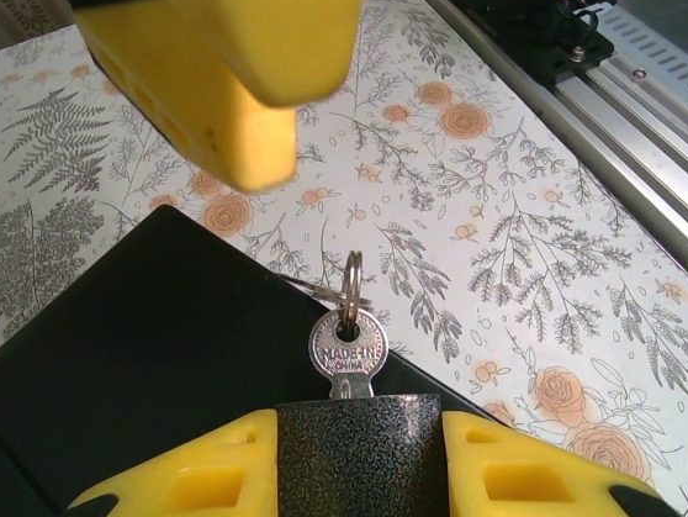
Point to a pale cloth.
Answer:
[534,248]

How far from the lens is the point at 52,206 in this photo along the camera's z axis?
39.7 centimetres

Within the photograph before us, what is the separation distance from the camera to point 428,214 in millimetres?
342

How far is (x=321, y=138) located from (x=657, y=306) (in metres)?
0.268

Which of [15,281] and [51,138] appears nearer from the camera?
[15,281]

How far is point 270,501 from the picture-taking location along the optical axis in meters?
0.064

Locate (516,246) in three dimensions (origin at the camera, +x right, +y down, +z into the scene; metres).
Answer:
(0.115, -0.008, 0.319)

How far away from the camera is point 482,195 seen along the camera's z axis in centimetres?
34.4

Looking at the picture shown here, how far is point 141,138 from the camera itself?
42.5 centimetres

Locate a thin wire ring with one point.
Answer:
(350, 260)

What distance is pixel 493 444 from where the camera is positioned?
0.248 ft

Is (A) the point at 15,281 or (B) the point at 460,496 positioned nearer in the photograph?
(B) the point at 460,496

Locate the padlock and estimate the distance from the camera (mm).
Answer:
(355, 470), 81 mm

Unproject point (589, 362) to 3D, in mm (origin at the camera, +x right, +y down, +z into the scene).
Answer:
(142, 60, 273)

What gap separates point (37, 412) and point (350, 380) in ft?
0.249

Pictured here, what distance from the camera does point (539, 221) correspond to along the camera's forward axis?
0.327 m

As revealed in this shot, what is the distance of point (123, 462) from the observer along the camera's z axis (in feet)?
0.340

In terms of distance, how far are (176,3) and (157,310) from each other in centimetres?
7.9

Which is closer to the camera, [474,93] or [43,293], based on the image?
[43,293]

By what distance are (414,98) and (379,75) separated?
0.146 ft

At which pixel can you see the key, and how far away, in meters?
(347, 349), 0.097 meters
